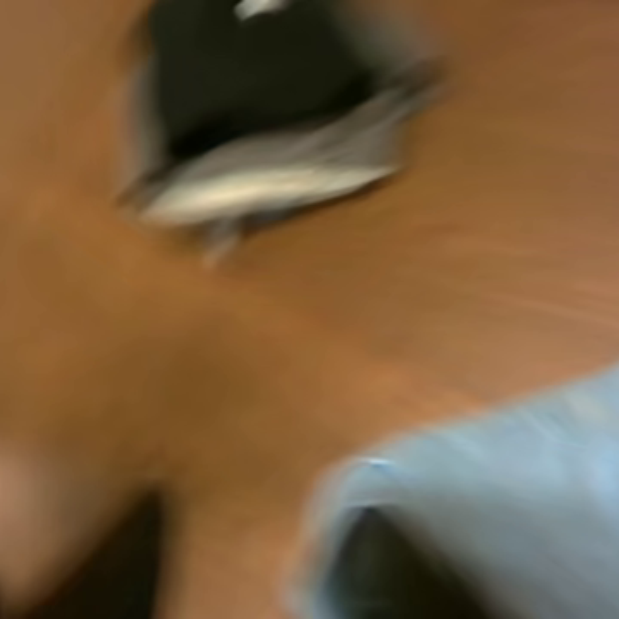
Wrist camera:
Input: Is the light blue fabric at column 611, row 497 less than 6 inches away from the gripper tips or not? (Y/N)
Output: N
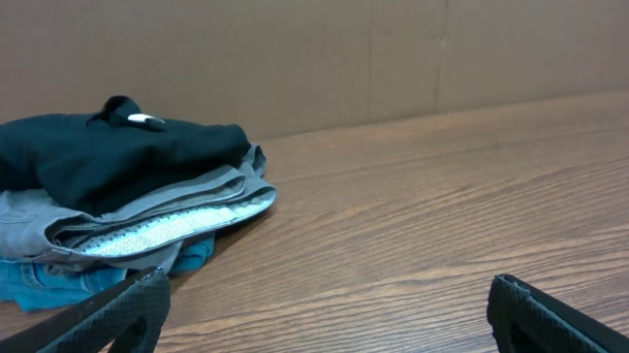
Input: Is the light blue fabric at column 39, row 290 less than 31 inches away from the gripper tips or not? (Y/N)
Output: Y
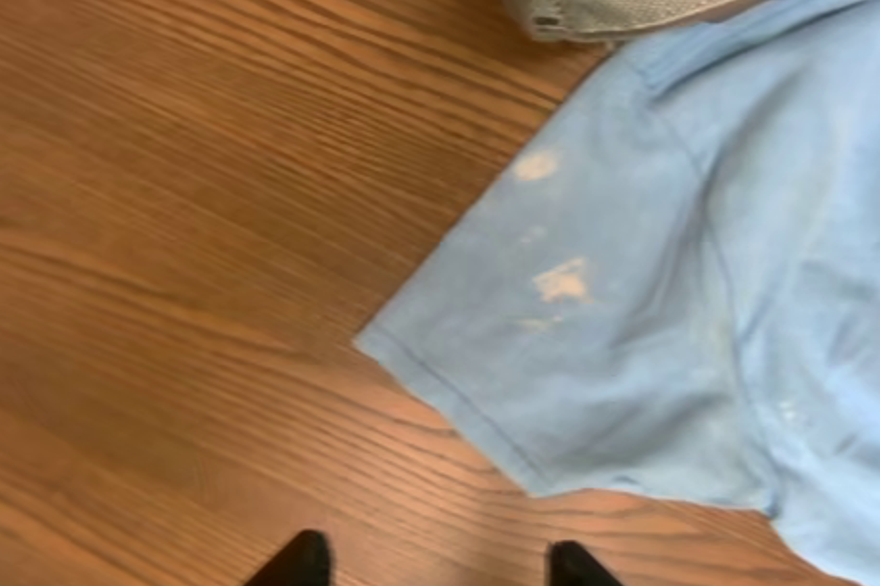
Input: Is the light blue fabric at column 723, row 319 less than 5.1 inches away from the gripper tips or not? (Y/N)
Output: N
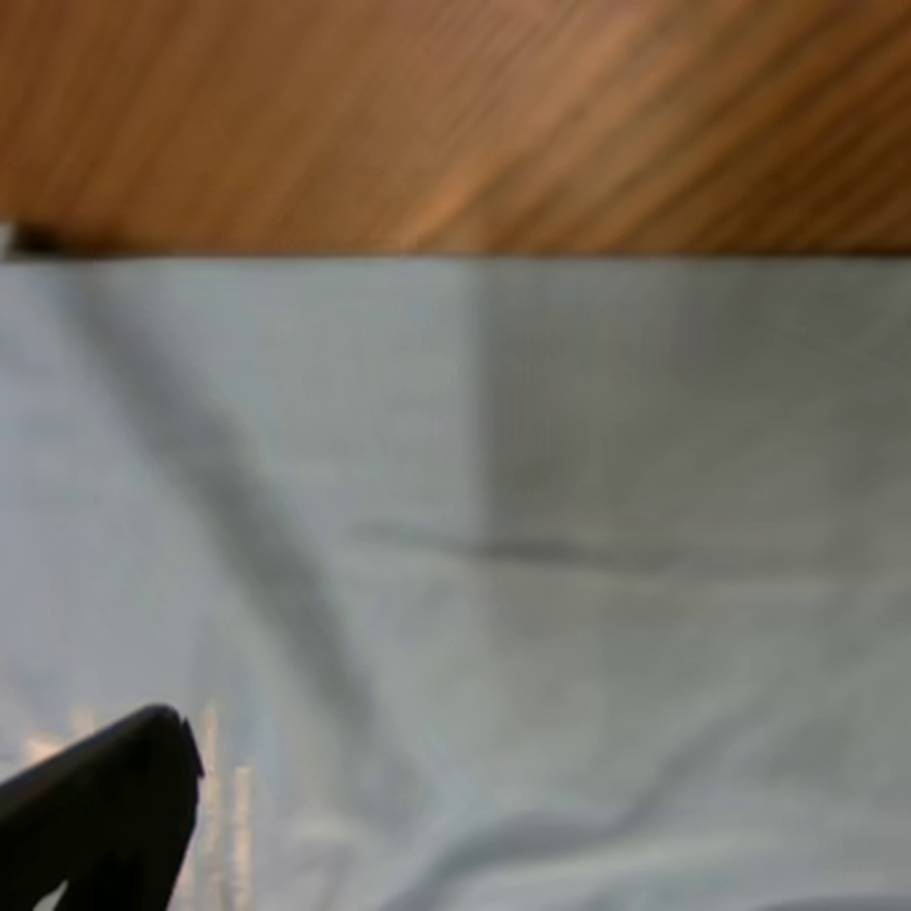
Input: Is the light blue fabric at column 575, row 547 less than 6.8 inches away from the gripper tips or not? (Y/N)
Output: Y
